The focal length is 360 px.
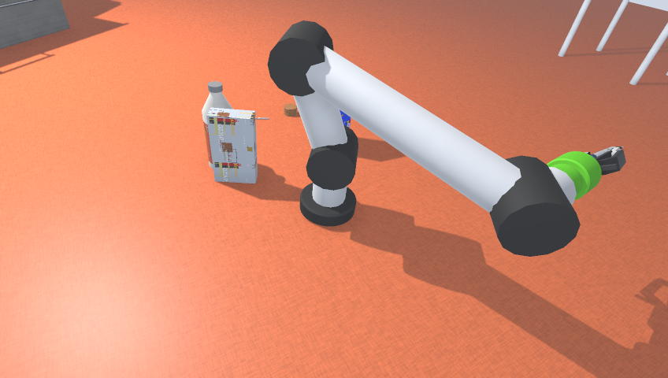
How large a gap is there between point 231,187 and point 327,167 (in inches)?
10.69

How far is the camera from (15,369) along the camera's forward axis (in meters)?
0.495

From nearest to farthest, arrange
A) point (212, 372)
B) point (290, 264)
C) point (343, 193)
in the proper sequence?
point (212, 372) < point (290, 264) < point (343, 193)

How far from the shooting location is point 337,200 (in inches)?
29.90

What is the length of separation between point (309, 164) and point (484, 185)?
0.322 metres

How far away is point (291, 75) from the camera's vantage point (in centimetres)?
58.1

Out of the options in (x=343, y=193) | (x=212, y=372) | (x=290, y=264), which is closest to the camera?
(x=212, y=372)

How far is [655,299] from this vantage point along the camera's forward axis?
0.707 m

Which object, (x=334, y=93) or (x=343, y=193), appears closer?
(x=334, y=93)

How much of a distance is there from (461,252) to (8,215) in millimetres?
898

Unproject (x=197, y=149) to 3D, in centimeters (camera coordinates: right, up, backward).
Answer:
(-35.3, 10.3, -94.0)

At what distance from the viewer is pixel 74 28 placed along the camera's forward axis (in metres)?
1.525

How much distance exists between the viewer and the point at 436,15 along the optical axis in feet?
7.899

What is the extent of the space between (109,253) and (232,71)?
0.889 m

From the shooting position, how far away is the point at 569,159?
1.805ft

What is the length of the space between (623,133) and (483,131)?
1.780 ft

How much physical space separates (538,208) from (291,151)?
26.11 inches

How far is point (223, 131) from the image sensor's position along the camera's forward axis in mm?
765

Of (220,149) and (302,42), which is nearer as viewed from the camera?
(302,42)

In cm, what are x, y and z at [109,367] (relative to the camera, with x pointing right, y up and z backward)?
(-31.5, -25.0, -50.9)

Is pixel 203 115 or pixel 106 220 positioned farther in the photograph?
pixel 203 115

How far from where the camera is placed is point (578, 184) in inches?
20.85

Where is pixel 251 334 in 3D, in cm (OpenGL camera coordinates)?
(-12.9, -22.7, -56.8)
